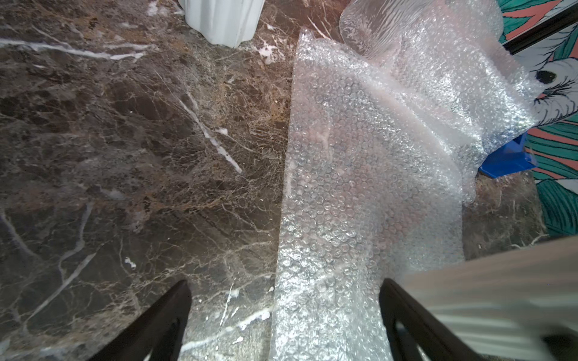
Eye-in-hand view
Q: What's the camera's distance to the flat bubble wrap sheet at pixel (359, 203)?
A: Its depth is about 25.6 cm.
Q: Should the hand be moved left or right to match up with the flat bubble wrap sheet at pixel (359, 203)?
A: Right, judging by the image.
